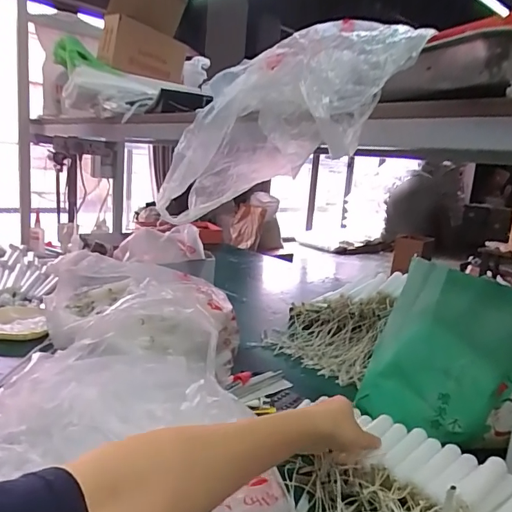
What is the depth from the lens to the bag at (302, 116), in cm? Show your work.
Opposite edges: (161, 216), (433, 30)
Actual size parallel to the image plane ≈ 40.8 cm
Apparent size = √((433 - 161)² + (216 - 30)²) = 330 px
Focal length ≈ 450 px
Depth = focal length × actual size / apparent size = 450 × 40.8 / 330 = 55.6 cm
